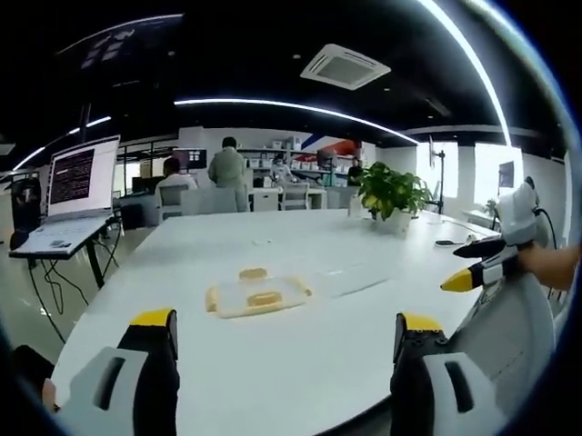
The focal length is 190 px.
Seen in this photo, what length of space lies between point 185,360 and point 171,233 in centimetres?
68.7

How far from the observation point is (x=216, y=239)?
2.287ft

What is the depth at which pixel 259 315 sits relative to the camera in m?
0.31

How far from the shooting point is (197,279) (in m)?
0.41

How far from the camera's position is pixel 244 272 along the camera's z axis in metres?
0.40

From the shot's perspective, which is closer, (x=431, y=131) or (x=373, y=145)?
(x=431, y=131)

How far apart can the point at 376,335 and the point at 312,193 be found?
3526 millimetres

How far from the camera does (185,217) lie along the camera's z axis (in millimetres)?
1089

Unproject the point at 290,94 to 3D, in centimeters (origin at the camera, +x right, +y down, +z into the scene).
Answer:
(5.0, -315.6, 391.0)

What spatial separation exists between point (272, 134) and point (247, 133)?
0.87m

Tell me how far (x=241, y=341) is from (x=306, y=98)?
16.886ft

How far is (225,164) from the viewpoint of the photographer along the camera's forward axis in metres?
2.52

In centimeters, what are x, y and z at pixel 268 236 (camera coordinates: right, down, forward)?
(-7.9, 4.8, 76.0)

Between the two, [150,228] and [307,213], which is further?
[150,228]

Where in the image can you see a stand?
[92,263]

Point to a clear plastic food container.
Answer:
[257,295]

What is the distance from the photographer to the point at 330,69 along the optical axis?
220.5 centimetres

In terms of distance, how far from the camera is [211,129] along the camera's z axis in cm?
546.7

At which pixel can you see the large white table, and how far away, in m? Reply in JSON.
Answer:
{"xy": [273, 354], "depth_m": 0.222}

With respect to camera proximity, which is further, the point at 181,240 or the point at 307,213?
the point at 307,213
